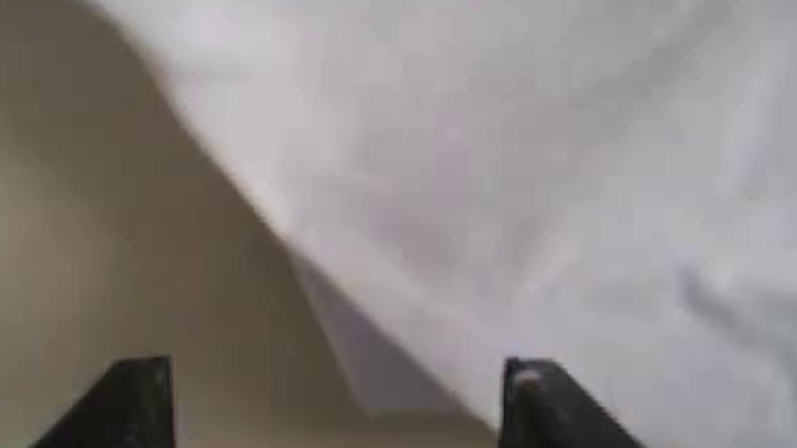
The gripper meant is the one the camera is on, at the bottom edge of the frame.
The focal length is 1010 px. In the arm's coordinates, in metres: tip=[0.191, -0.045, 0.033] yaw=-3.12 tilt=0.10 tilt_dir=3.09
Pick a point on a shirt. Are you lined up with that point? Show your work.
Shirt: at (544, 44)
Spot straight below the gripper: (316, 267)
Offset right in the image: about 0.035 m
Offset up in the image: about 0.034 m
Image right, in the arm's axes = (cos(yaw), sin(yaw)) = (cos(-3.12), sin(-3.12)) = (-1.000, -0.022)
Image up, in the arm's axes = (-sin(yaw), cos(yaw)) = (0.022, -1.000)
Move = offset right * image right + offset up * image up = 0.035 * (-1.000, -0.022) + 0.034 * (0.022, -1.000) = (-0.034, -0.035) m
New position = tip + move = (0.191, -0.045) + (-0.034, -0.035) = (0.157, -0.080) m
Distance to move = sqrt((-0.034)^2 + (-0.035)^2) = 0.049 m
Lined up (within 0.02 m)? 0.049 >= 0.02, so no
